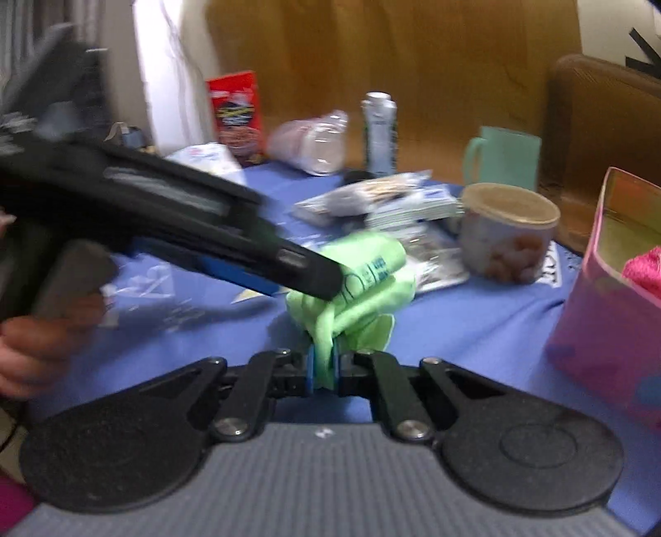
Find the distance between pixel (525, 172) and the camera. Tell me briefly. 0.297 m from the camera.
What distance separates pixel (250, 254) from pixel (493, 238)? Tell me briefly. Somewhere around 0.172 m.
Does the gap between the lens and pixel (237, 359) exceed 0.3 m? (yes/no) No
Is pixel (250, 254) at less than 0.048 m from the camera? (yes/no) No
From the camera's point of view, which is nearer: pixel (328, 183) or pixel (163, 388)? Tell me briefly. The closer one is pixel (163, 388).
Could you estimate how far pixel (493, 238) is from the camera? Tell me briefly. It's 0.196 m away.
